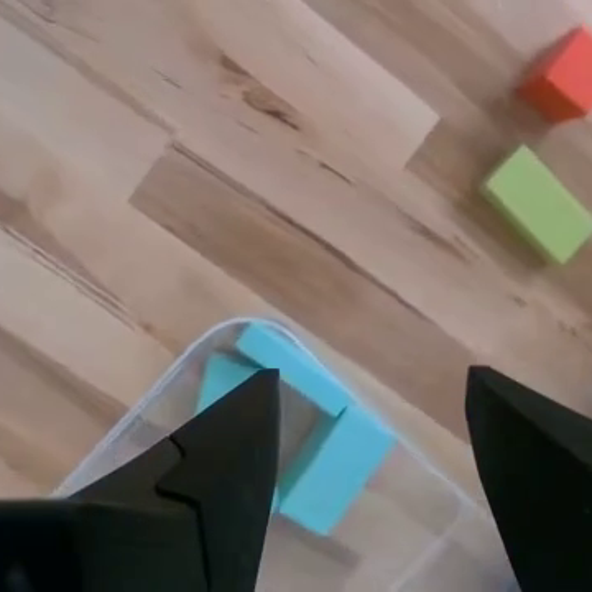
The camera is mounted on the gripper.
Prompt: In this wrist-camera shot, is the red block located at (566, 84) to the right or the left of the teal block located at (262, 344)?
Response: Right.

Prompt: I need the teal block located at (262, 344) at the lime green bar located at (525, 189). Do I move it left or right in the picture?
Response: Right.

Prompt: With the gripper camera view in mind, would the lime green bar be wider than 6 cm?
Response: No.

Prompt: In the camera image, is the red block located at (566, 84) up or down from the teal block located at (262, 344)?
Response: Up.

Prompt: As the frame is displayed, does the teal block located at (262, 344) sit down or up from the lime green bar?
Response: Down.

